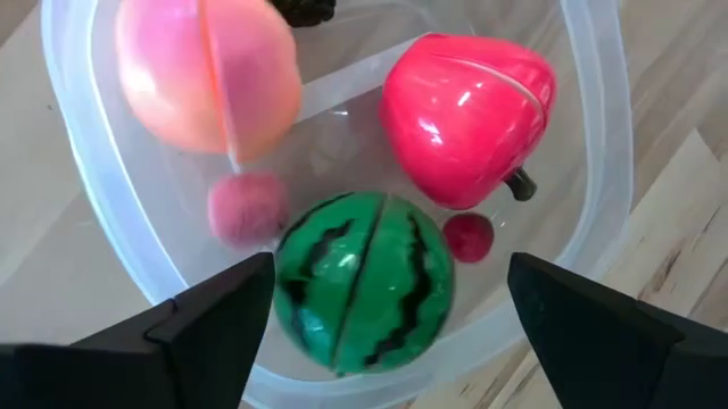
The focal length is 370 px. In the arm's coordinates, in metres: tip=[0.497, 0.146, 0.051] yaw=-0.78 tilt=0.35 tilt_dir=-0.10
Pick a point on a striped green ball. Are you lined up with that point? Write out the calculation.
Striped green ball: at (364, 283)
Spot straight below the gripper: (401, 272)
Offset right in the picture ≈ -0.012 m
Offset up in the picture ≈ -0.001 m
Picture right, in the arm's axes = (cos(yaw), sin(yaw)) = (cos(-0.78), sin(-0.78)) = (0.711, -0.703)
Picture up, in the arm's axes = (-sin(yaw), cos(yaw)) = (0.703, 0.711)
Move = offset right × picture right + offset up × picture up = -0.012 × (0.711, -0.703) + (-0.001) × (0.703, 0.711) = (-0.009, 0.008) m
Goal = tip + move = (0.497, 0.146) + (-0.009, 0.008) = (0.488, 0.154) m
Distance to move = √((-0.009)² + 0.008²) = 0.012 m
Lined up (within 0.02 m)? 0.012 < 0.02, so yes
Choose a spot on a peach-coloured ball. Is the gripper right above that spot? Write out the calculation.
Peach-coloured ball: at (205, 68)
Spot straight below the gripper: (401, 272)
Offset right in the picture ≈ -0.052 m
Offset up in the picture ≈ 0.057 m
Picture right, in the arm's axes = (cos(yaw), sin(yaw)) = (cos(-0.78), sin(-0.78)) = (0.711, -0.703)
Picture up, in the arm's axes = (-sin(yaw), cos(yaw)) = (0.703, 0.711)
Move = offset right × picture right + offset up × picture up = -0.052 × (0.711, -0.703) + 0.057 × (0.703, 0.711) = (0.003, 0.077) m
Goal = tip + move = (0.497, 0.146) + (0.003, 0.077) = (0.500, 0.223) m
Distance to move = √(0.003² + 0.077²) = 0.077 m
Lined up (within 0.02 m)? 0.077 ≥ 0.02, so no
